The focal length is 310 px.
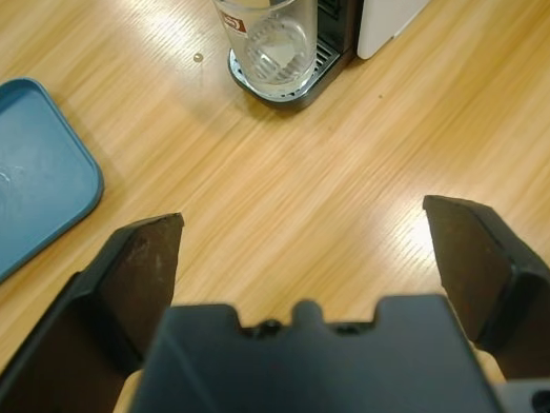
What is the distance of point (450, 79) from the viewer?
0.946 feet

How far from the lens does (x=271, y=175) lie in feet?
0.928

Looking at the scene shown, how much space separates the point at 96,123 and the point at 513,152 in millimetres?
382

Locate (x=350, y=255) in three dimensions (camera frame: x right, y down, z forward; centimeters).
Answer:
(6.3, 4.1, 25.3)

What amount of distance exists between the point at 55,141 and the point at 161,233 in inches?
10.96

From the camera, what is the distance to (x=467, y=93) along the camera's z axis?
28.2 cm

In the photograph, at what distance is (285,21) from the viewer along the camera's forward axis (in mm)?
209

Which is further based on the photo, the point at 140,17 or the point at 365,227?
the point at 140,17

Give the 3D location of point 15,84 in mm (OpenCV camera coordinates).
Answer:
(-254, -118, 332)

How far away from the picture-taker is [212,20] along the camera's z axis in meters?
0.338

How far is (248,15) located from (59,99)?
0.781 feet

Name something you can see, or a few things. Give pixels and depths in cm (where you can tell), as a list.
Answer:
- blue tray (8, 196): 30.6 cm
- clear glass (261, 19)

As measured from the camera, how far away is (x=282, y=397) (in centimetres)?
4.2

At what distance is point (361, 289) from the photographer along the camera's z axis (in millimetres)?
244

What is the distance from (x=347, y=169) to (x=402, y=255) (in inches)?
3.46

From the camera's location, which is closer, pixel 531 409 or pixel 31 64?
pixel 531 409

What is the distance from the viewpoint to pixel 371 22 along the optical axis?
25.7cm

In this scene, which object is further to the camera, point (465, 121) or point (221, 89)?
point (221, 89)
